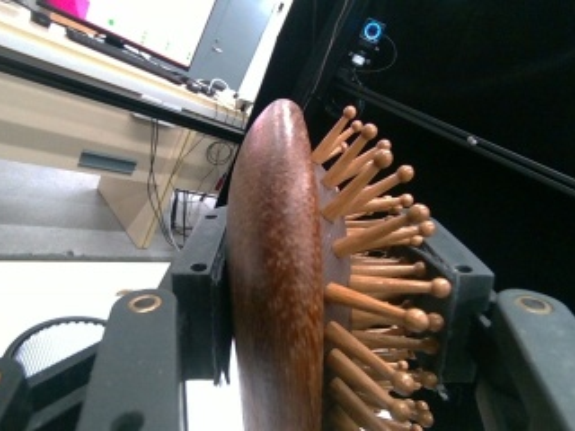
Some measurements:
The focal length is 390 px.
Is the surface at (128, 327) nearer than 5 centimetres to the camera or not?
Nope.

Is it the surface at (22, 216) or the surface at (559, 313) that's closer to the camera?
The surface at (559, 313).

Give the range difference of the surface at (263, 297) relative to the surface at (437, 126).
-115 centimetres.

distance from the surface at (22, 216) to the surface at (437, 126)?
158 centimetres.

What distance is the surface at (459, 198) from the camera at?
121 centimetres.

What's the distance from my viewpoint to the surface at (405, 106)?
128 centimetres.

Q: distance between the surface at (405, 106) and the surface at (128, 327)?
134 centimetres.

